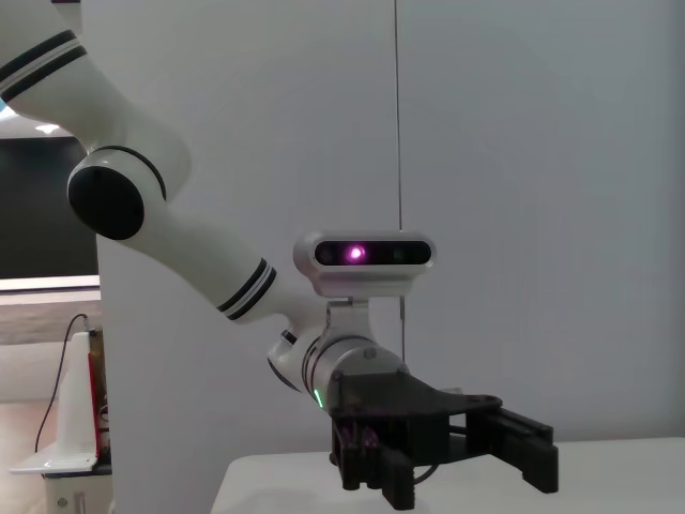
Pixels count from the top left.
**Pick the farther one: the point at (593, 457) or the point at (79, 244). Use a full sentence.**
Measured from the camera, the farther of the point at (593, 457) and the point at (79, 244) is the point at (79, 244).

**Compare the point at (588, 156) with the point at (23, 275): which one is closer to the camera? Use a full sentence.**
Comparing the point at (588, 156) with the point at (23, 275), the nearer to the camera is the point at (588, 156).

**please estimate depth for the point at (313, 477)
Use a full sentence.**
In this image, the depth of the point at (313, 477) is roughly 73.9 cm.

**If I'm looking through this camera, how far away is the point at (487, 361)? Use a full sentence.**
Measured from the camera, the point at (487, 361) is 84.4 cm away.

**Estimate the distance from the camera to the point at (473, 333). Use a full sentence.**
From the lens, the point at (473, 333) is about 84.0 cm away.

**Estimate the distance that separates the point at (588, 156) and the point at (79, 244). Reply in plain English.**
Straight-line distance, the point at (588, 156) to the point at (79, 244): 482.5 cm.

